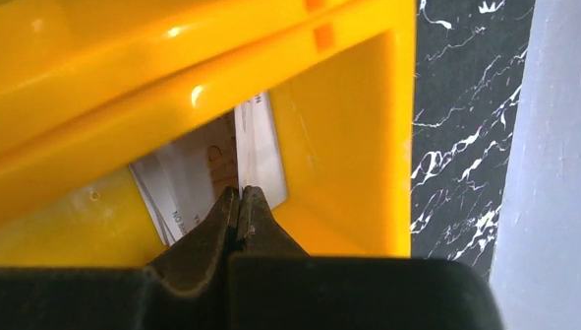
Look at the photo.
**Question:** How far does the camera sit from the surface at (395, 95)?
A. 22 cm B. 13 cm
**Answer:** B.

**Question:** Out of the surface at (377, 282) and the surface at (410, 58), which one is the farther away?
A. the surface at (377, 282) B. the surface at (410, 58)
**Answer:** B.

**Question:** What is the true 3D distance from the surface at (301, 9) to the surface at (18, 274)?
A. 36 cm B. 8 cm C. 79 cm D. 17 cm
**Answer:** B.

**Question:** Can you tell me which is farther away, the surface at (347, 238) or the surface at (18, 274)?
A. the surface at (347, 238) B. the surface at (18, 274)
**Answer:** A.

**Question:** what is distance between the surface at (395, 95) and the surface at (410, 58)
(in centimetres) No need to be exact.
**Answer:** 1 cm

